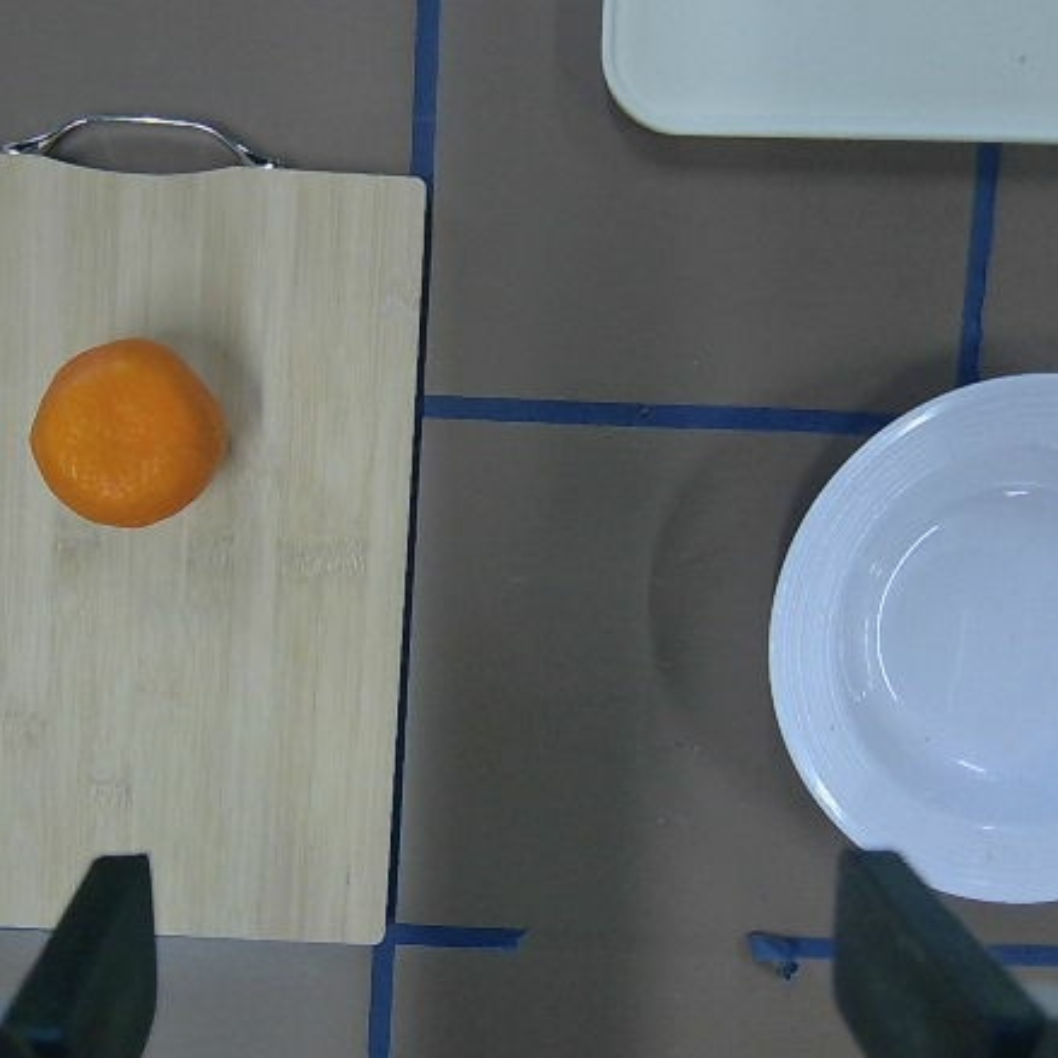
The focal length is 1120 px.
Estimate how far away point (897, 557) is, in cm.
47.4
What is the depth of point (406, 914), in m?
0.51
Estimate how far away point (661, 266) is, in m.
0.48
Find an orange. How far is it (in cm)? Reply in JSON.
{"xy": [126, 432], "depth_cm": 41.1}
